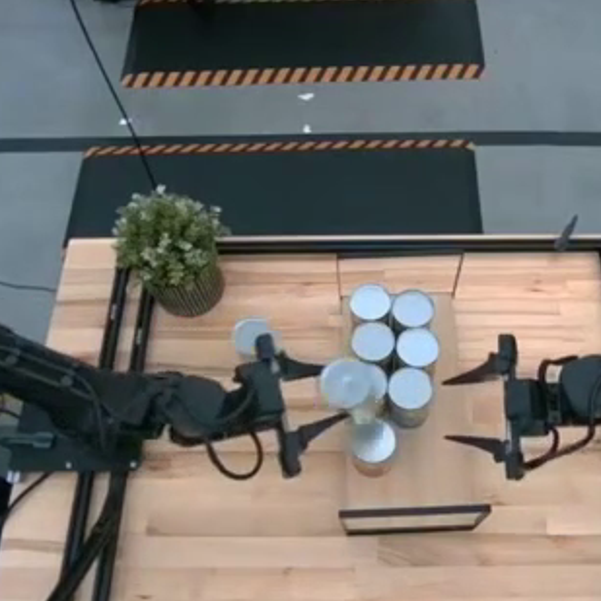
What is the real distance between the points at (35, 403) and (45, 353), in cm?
16.3
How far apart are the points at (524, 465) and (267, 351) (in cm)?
34.6
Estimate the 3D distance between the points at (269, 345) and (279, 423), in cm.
9.9
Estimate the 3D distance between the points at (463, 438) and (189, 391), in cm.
34.3
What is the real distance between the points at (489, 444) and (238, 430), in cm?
31.0
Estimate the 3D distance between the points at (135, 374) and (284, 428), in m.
0.191
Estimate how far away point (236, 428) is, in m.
0.745
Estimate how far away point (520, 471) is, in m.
0.747
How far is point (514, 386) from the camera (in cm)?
72.0
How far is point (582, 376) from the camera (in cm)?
68.3
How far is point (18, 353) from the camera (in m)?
0.691
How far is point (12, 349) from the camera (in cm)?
68.9
